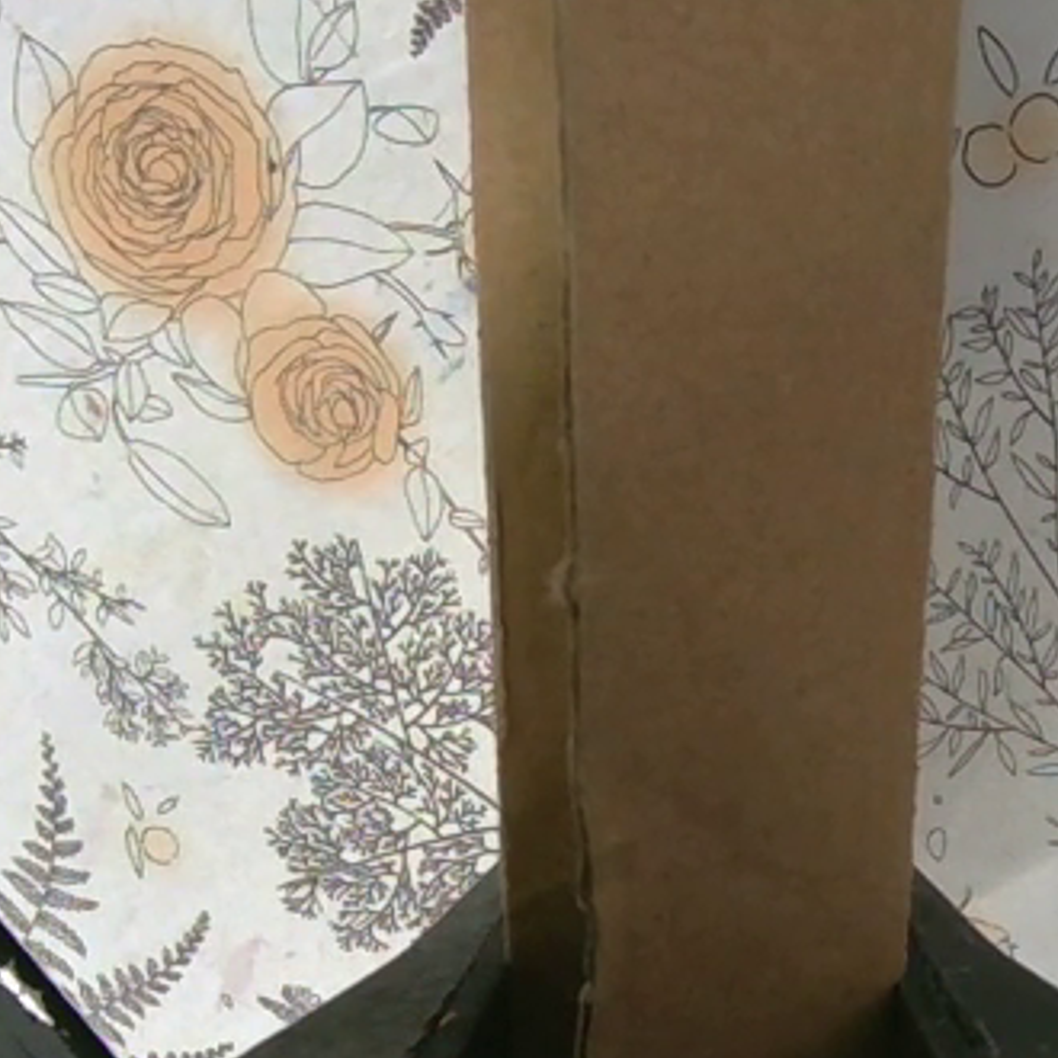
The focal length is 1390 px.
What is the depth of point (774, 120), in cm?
8.1
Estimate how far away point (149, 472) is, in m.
0.23
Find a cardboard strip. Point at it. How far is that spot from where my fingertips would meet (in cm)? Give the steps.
Where the fingertips would meet: pixel (704, 863), depth ~ 14.9 cm
Cardboard strip: pixel (713, 49), depth ~ 7.9 cm
Ahead = object depth - fingertip depth = 7.9 - 14.9 = -7.0 cm
Right of the fingertips ~ 0.1 cm
Down from the fingertips ~ -5.5 cm
Total distance = sqrt(ahead**2 + right**2 + down**2) = sqrt((-7.0)**2 + 0.1**2 + (-5.5)**2) = 8.9 cm
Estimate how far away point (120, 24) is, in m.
0.21
